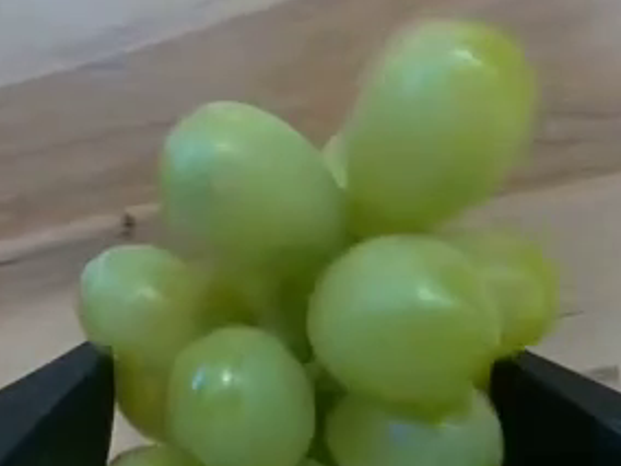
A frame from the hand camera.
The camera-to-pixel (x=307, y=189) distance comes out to 0.09 meters.
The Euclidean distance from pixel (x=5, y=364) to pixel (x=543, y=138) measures 0.10 meters.
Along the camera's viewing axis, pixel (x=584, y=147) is 0.11 meters out.
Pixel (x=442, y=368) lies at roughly 0.08 meters from the camera.
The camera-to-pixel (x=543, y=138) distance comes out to 0.11 meters.
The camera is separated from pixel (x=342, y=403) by 0.09 meters.
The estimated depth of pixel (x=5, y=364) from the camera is 0.12 meters.
